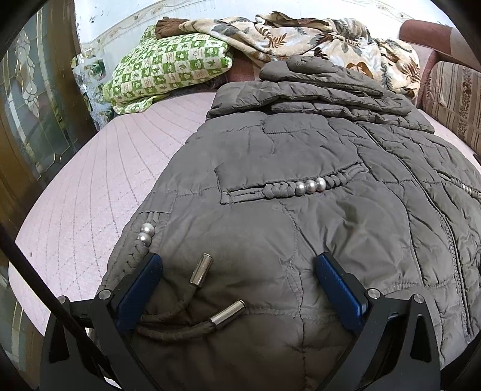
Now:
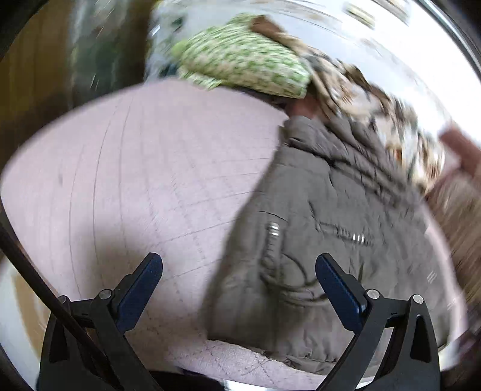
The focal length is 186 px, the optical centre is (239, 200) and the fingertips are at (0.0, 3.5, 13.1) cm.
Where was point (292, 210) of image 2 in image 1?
[181, 195]
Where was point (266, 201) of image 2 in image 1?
[149, 199]
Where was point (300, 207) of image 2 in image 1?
[197, 184]
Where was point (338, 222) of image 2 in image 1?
[263, 177]
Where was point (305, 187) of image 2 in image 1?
[212, 154]
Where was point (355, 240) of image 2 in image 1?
[306, 190]
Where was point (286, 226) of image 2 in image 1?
[167, 220]
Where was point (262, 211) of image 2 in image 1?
[140, 212]
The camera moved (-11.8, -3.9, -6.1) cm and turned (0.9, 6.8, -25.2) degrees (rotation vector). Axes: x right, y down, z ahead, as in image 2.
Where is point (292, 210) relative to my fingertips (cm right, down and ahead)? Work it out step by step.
Match in image 1: (181, 195)
Lens distortion: small
Without the rotation = (181, 195) rotated by (-0.9, -6.8, 25.2) degrees = (164, 168)
Disparity in x = 164 - 292 = -128 px
Pixels from centre = 164 - 239 = -75 px
Depth = (focal length · move right - pixels from centre · move ahead) / disparity = (186 · (-11.8) - (-75) · (-6.1)) / (-128) = (-2194.8 - 457.5) / (-128) = -2652.3 / (-128) = 20.7 cm
Right of the camera = (x - centre x) · depth / focal length = (292 - 239) · 20.7 / 186 = 5.9 cm
Down from the camera = (y - centre y) · depth / focal length = (210 - 200) · 20.7 / 186 = 1.1 cm
From the fingertips = (right, down, depth) - fingertips = (5.9, 1.1, 20.7) - (0.0, 3.5, 13.1) = (5.9, -2.4, 7.6) cm
Between the fingers? no
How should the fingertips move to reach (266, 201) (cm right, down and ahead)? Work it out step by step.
Match in image 1: (149, 199)
Lens distortion: small
Without the rotation = (149, 199) rotated by (-0.9, -6.8, 25.2) degrees = (130, 156)
Disparity in x = 130 - 266 = -136 px
Pixels from centre = 130 - 239 = -109 px
Depth = (focal length · move right - pixels from centre · move ahead) / disparity = (186 · (-11.8) - (-109) · (-6.1)) / (-136) = (-2194.8 - 664.9) / (-136) = -2859.7 / (-136) = 21.0 cm
Right of the camera = (x - centre x) · depth / focal length = (266 - 239) · 21.0 / 186 = 3.0 cm
Down from the camera = (y - centre y) · depth / focal length = (201 - 200) · 21.0 / 186 = 0.1 cm
From the fingertips = (right, down, depth) - fingertips = (3.0, 0.1, 21.0) - (0.0, 3.5, 13.1) = (3.0, -3.4, 7.9) cm
Between the fingers? no
